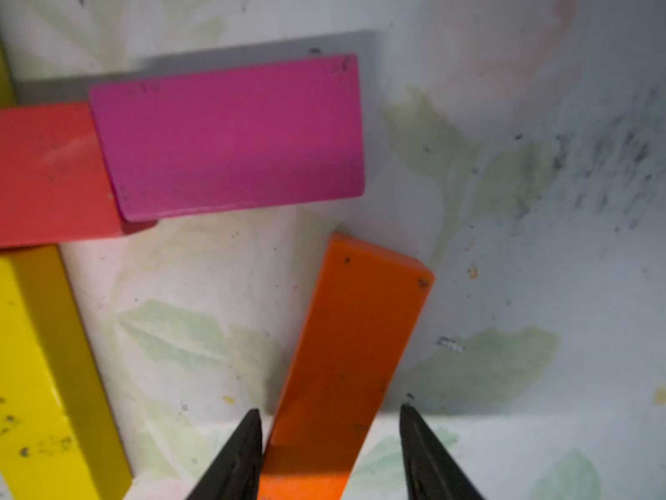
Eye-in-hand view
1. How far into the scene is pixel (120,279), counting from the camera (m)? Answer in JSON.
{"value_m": 0.086}
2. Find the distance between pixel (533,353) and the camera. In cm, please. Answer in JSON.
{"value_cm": 9.7}
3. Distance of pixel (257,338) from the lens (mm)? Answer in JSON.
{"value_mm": 92}
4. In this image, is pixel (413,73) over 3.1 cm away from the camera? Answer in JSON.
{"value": true}
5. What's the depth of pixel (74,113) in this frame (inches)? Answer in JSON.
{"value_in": 2.4}
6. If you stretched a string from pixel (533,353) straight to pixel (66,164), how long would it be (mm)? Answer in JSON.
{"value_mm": 144}
